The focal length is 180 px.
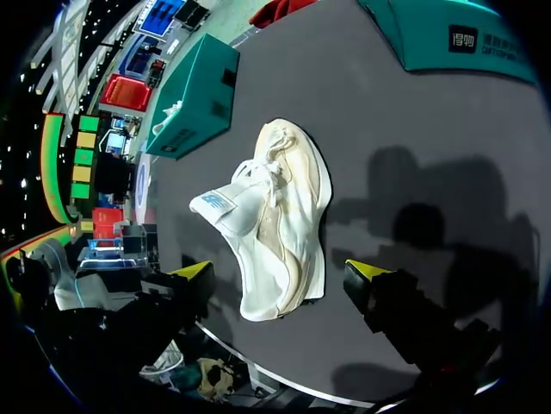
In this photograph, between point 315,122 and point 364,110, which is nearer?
point 364,110

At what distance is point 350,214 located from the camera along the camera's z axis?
23.8cm

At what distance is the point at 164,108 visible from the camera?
562mm

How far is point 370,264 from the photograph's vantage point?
21.4 centimetres

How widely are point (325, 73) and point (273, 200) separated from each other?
251 millimetres

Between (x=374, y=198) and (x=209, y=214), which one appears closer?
(x=209, y=214)

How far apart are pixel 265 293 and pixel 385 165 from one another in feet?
0.736

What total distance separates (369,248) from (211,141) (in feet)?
1.512

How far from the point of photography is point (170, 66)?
4.060 meters

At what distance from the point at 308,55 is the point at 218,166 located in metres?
0.334

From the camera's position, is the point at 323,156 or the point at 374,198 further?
the point at 323,156

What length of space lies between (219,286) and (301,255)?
31.8cm

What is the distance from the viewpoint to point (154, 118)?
1.765 ft

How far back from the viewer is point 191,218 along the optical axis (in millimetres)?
517

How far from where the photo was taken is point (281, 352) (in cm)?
29.0

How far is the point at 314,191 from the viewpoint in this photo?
23.3 cm

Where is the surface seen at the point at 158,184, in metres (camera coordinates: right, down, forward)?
(-0.621, -0.075, 0.793)

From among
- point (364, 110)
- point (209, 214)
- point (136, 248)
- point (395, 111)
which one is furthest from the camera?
point (136, 248)

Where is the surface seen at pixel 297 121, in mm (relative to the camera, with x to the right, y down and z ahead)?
(31, -135, 298)

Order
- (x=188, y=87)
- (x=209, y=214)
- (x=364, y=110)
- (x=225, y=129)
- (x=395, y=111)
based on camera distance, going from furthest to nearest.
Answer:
(x=225, y=129) > (x=188, y=87) > (x=364, y=110) > (x=395, y=111) > (x=209, y=214)

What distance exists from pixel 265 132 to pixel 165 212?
2.160 ft

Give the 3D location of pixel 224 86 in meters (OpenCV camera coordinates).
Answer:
(-0.144, -0.291, 0.397)

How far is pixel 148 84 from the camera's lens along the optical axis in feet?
14.827
